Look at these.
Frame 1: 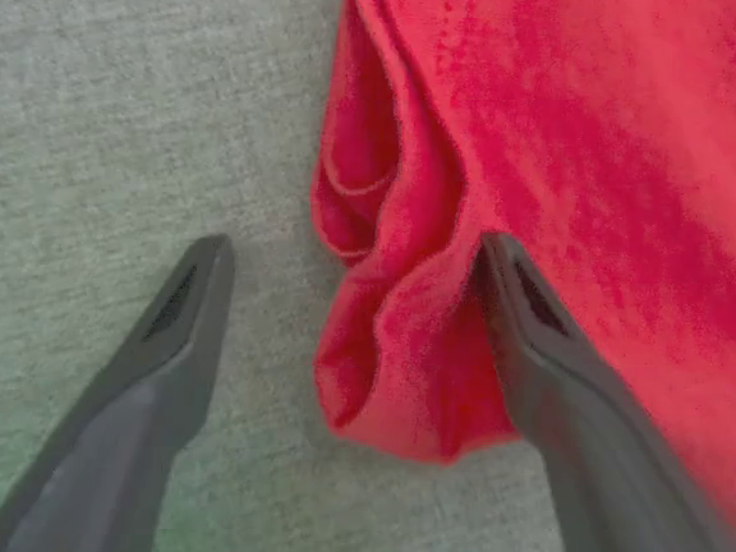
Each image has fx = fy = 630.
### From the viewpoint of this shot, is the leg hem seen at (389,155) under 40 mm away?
No

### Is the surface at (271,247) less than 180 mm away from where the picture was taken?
Yes

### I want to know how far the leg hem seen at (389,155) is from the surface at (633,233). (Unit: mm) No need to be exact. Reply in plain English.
I'd say 43 mm.

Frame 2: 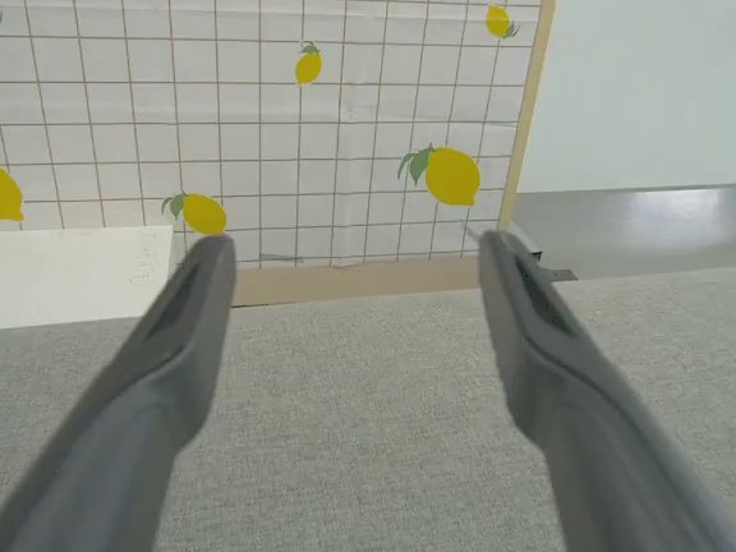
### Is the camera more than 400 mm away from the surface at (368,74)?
Yes

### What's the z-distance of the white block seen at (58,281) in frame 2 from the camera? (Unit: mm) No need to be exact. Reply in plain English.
It's roughly 668 mm from the lens.

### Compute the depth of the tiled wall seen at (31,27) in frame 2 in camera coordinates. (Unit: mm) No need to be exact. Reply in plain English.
612 mm, roughly.

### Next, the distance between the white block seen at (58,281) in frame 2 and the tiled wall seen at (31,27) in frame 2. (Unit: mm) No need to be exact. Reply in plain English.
Looks like 274 mm.

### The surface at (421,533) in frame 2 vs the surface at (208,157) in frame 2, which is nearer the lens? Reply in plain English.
The surface at (421,533) in frame 2 is nearer the lens.

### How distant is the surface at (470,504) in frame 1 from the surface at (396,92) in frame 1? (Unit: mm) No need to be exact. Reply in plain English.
66 mm or so.

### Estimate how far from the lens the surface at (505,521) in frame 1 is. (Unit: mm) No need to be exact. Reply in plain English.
Close to 105 mm.

